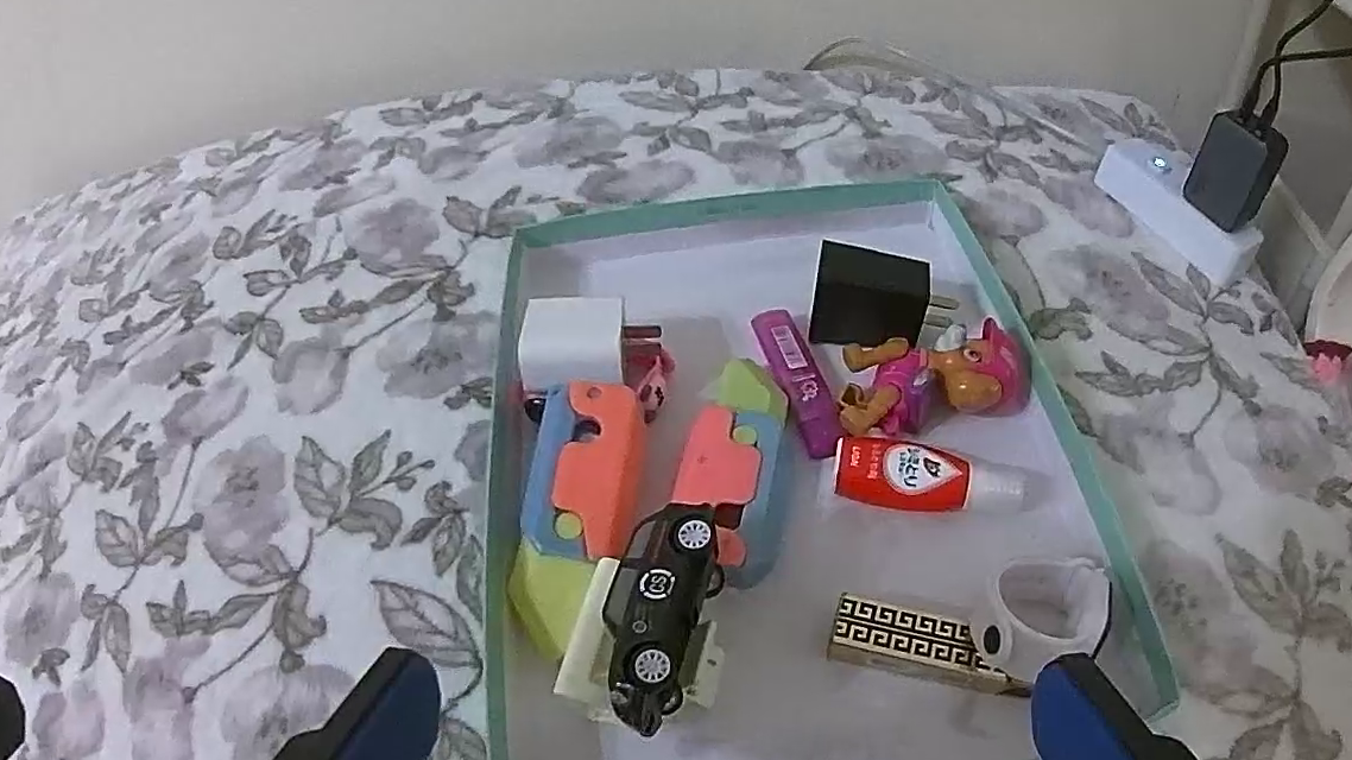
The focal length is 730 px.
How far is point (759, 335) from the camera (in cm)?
33.4
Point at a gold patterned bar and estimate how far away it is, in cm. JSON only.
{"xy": [911, 632], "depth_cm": 24.1}
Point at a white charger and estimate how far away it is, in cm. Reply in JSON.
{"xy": [572, 339], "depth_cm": 28.6}
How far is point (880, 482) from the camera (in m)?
0.273
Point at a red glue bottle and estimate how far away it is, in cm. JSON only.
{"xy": [908, 475], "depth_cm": 27.3}
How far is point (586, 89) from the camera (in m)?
0.507
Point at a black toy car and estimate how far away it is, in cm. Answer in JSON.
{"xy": [661, 605], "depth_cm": 20.8}
